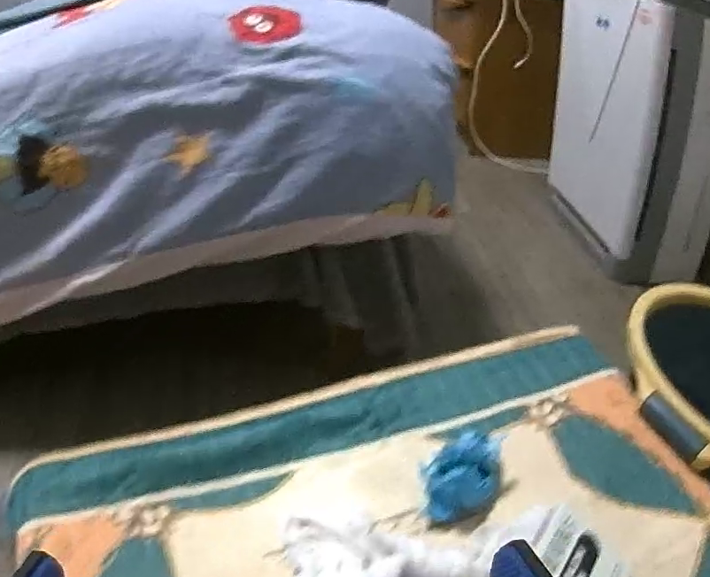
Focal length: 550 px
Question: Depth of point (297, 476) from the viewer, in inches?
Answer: It's 14.6 inches away.

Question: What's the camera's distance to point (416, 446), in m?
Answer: Approximately 0.397 meters.

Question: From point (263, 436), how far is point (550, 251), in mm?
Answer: They're about 893 millimeters apart.

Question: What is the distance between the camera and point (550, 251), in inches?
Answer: 43.9 inches or so.

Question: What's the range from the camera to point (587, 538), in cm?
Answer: 29.4 centimeters or so.

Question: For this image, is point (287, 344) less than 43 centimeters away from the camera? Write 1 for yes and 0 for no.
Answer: 0

